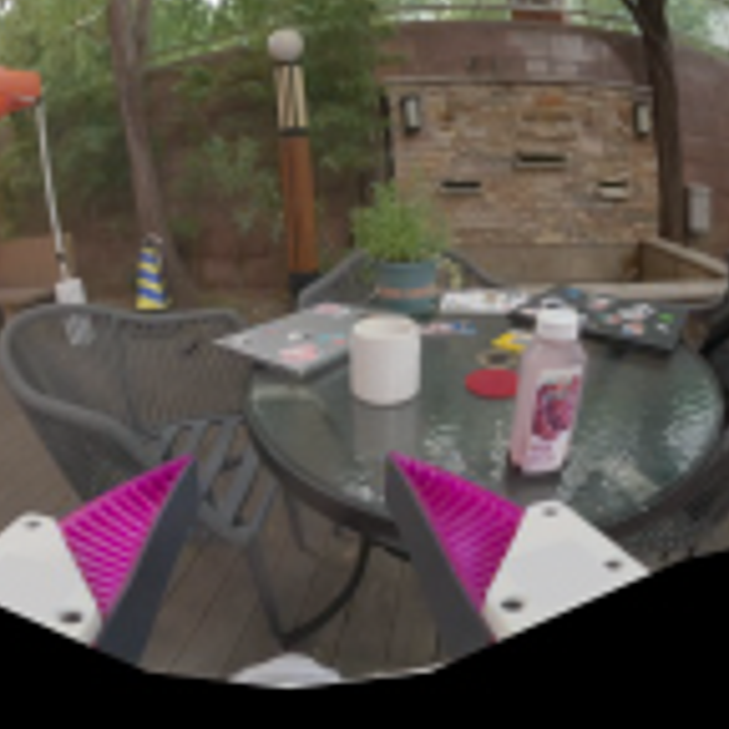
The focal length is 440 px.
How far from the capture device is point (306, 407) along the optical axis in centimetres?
58.9

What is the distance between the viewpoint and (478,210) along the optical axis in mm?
3402

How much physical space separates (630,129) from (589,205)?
900 millimetres

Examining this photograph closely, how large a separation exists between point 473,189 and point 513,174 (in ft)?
1.283

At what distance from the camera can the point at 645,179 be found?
3246mm

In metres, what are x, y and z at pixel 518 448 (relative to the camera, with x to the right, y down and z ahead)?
(0.152, 0.085, 0.410)

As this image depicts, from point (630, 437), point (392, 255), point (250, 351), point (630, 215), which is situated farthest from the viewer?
point (630, 215)

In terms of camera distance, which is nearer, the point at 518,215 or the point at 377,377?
the point at 377,377

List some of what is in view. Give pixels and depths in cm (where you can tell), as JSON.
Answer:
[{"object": "potted plant", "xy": [397, 235], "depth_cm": 87.9}, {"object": "round glass patio table", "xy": [483, 442]}, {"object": "white cup", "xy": [387, 356], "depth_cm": 56.8}, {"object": "stone wall", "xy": [534, 154], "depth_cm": 321.3}]

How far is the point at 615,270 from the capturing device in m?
3.569

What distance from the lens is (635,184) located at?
128.90 inches

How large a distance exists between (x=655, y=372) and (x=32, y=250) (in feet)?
13.605

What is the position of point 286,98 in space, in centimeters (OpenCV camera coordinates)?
(-45.0, -164.8, 237.4)

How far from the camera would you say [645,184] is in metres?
3.265

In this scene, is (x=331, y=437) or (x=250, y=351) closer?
(x=331, y=437)

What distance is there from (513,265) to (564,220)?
0.631 meters

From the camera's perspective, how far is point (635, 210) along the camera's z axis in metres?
3.365

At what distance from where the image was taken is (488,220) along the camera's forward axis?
3.434 m
